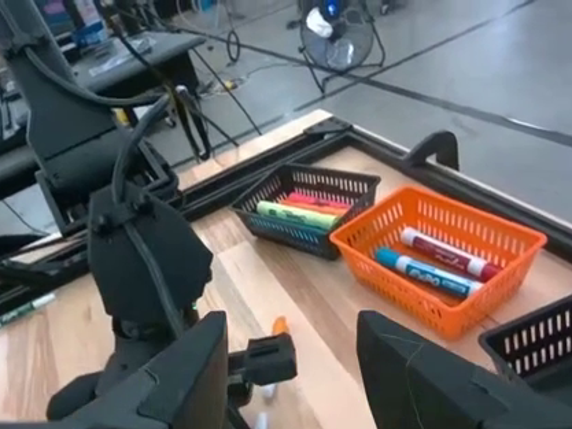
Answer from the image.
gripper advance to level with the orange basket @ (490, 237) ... 11 in
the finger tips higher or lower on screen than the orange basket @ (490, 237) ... Lower
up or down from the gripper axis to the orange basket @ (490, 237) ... Down
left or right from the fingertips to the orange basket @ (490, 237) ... Right
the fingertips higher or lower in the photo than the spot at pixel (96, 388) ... Higher
